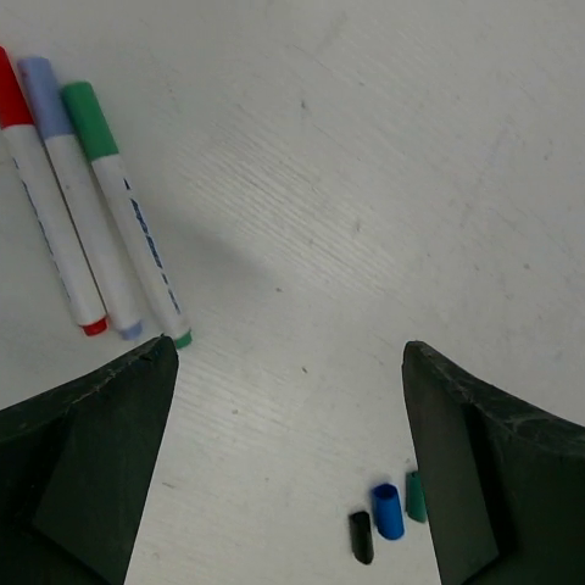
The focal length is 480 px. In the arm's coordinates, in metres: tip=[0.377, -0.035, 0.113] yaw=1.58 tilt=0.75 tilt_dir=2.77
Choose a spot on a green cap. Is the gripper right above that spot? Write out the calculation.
Green cap: at (78, 96)
Where the gripper would land: (231, 293)
Gap right in the image: about -0.062 m
Gap up in the image: about 0.088 m
Image right, in the arm's axes = (cos(yaw), sin(yaw)) = (cos(1.58), sin(1.58)) = (-0.009, 1.000)
Image up, in the arm's axes = (-sin(yaw), cos(yaw)) = (-1.000, -0.009)
Move = gap right * image right + gap up * image up = -0.062 * (-0.009, 1.000) + 0.088 * (-1.000, -0.009) = (-0.087, -0.063) m
New position = tip + move = (0.377, -0.035) + (-0.087, -0.063) = (0.290, -0.098) m
Length of the move = sqrt((-0.087)^2 + (-0.063)^2) = 0.107 m
Lined up (within 0.02 m)? 0.107 >= 0.02, so no
